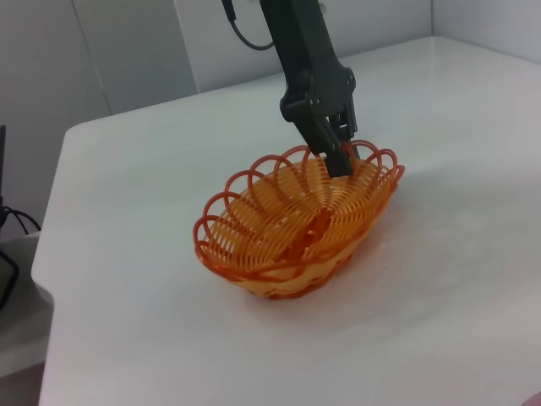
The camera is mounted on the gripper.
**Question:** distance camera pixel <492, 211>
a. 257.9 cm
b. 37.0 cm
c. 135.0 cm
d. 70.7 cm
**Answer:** b

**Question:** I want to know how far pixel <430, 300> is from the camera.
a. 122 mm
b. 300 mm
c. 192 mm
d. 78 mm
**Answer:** b

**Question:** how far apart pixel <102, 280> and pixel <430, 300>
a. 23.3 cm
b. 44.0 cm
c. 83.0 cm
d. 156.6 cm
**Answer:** a

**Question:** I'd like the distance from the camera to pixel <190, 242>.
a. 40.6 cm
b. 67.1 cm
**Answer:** a

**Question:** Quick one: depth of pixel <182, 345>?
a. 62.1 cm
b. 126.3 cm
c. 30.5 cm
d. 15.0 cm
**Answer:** c

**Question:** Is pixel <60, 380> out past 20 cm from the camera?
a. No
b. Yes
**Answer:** b

